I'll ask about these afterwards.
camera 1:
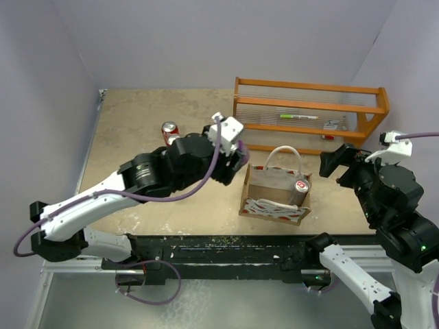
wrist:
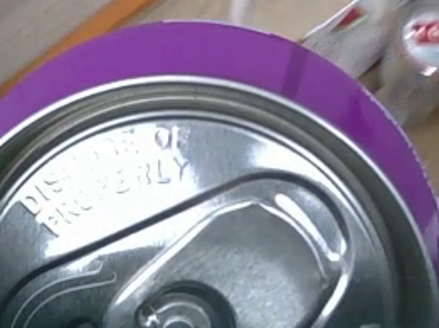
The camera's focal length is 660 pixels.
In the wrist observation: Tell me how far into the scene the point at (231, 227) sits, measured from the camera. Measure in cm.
roughly 7.8 centimeters
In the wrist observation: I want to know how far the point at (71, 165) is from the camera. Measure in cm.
roughly 7.9 centimeters
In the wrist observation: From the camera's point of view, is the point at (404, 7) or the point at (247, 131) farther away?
the point at (404, 7)
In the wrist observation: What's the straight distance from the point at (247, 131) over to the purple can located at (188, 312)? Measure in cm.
roughly 2.2 centimeters
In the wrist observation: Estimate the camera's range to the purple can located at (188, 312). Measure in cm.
roughly 7.8 centimeters
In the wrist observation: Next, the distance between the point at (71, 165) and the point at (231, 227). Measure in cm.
roughly 2.0 centimeters
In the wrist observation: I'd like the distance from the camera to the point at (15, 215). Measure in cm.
roughly 8.0 centimeters
